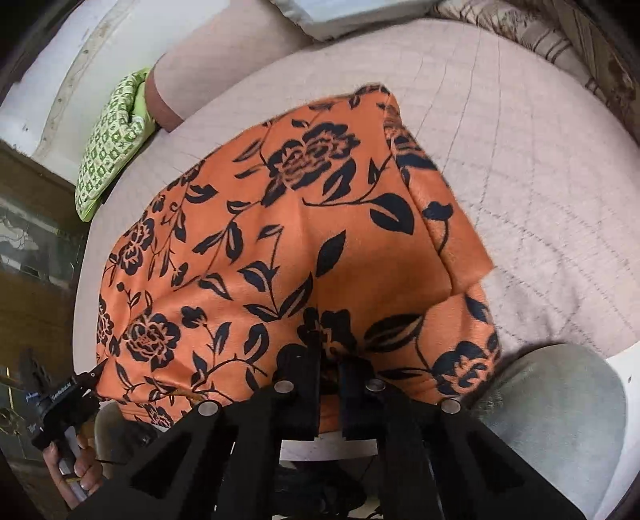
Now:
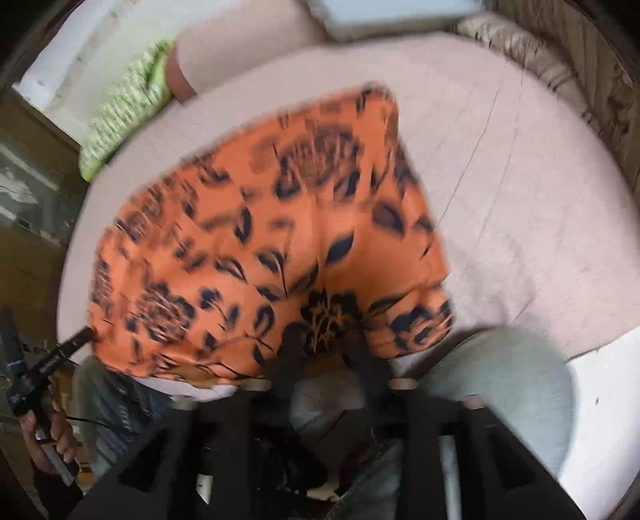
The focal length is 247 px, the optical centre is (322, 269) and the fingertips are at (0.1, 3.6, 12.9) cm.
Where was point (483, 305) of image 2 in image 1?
[530, 325]
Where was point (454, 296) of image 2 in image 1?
[497, 320]
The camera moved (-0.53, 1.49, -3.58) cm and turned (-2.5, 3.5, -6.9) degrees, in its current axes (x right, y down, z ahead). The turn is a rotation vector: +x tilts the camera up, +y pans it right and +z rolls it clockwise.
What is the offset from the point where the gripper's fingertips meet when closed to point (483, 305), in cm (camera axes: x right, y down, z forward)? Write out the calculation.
In image 1: (530, 325)
Lens distortion: too large to triangulate
Depth by eye ≈ 14.8 cm
Right of the camera ≈ 11.6 cm
Down from the camera ≈ 2.5 cm
From the fingertips = (right, down, depth) − fingertips = (11.6, 2.5, 14.8) − (0.1, 3.6, 12.9) = (11.5, -1.1, 1.9) cm
Between the fingers? no
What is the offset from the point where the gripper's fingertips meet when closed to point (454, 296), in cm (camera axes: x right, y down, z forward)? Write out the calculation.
In image 1: (497, 320)
Lens distortion: too large to triangulate
Depth by eye ≈ 15.7 cm
Right of the camera ≈ 9.4 cm
Down from the camera ≈ 1.9 cm
From the fingertips = (right, down, depth) − fingertips = (9.4, 1.9, 15.7) − (0.1, 3.6, 12.9) = (9.3, -1.7, 2.8) cm
Between the fingers? no
